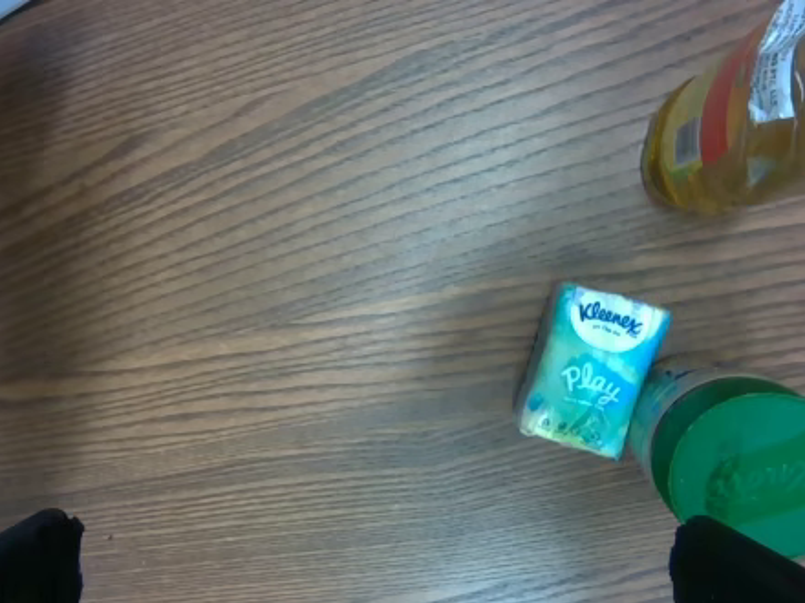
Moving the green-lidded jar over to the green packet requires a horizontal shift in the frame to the left.
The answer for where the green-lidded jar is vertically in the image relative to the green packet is down.
